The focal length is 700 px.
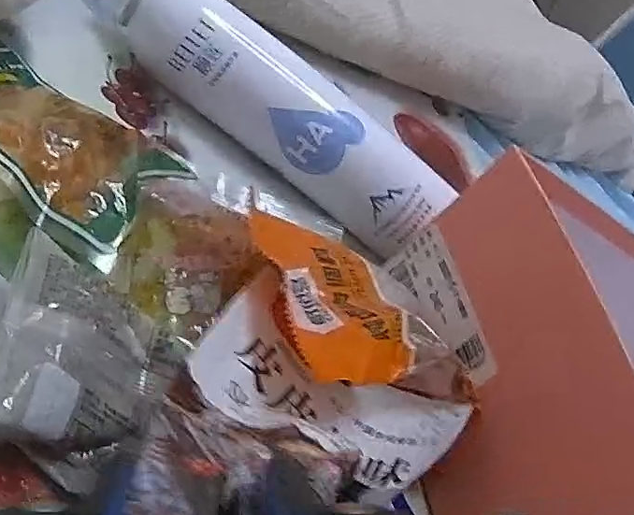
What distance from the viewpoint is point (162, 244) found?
27.0cm

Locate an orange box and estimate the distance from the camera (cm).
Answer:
[575, 381], 27.1 cm

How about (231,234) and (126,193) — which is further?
(231,234)

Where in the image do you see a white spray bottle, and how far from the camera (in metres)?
(276, 120), 0.360 metres

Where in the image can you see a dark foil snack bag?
[210,475]

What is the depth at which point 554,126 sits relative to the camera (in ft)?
2.420

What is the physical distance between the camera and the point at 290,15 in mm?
483

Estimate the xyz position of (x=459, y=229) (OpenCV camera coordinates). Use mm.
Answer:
(70, -14, 341)

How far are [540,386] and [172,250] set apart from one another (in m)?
0.163

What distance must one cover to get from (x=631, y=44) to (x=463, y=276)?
1810 millimetres

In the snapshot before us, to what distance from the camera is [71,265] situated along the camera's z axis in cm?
21.8

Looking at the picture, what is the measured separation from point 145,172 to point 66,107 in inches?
1.80

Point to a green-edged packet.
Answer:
(14, 120)

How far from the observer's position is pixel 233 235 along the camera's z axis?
283 mm

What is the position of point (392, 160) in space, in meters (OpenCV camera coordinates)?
(0.041, -0.053, 0.378)

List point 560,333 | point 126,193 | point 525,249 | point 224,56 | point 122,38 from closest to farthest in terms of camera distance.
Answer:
point 126,193 → point 560,333 → point 525,249 → point 224,56 → point 122,38

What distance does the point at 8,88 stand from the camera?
268 mm

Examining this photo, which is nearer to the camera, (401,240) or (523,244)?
(523,244)

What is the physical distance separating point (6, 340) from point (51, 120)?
4.26 inches

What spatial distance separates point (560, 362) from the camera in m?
0.279

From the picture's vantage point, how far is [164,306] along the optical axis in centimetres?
24.5

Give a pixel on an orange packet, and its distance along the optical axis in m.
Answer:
(332, 316), 0.269 m
